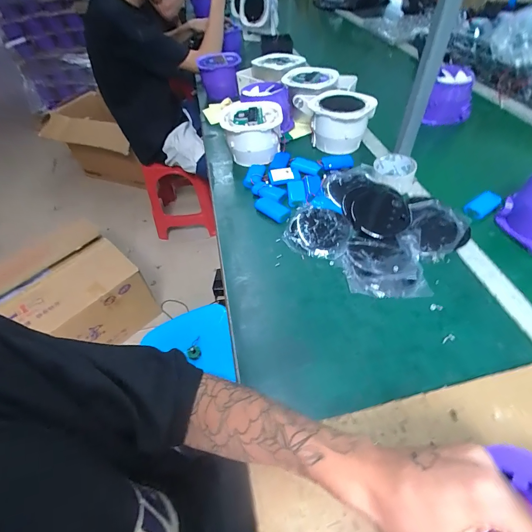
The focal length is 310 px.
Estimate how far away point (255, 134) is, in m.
0.69
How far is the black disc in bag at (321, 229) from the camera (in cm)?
55.8
